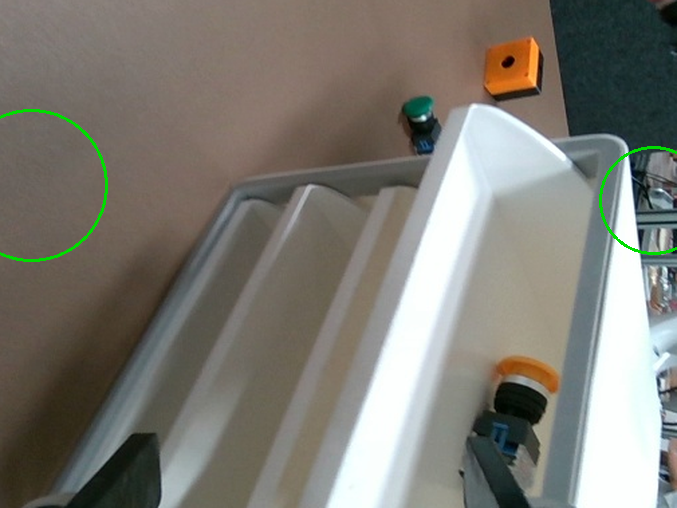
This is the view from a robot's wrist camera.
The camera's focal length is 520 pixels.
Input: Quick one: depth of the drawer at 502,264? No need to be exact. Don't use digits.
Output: Twelve inches.
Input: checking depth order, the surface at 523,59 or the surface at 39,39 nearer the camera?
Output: The surface at 39,39.
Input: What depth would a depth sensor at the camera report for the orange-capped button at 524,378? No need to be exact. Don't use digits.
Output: Eleven inches.
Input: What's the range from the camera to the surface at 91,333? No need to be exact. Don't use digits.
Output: Thirteen inches.
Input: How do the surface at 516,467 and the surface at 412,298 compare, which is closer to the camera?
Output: The surface at 412,298.
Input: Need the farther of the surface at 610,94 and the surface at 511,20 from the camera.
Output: The surface at 610,94.
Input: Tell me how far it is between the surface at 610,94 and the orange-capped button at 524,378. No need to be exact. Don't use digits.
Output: Sixty-nine inches.
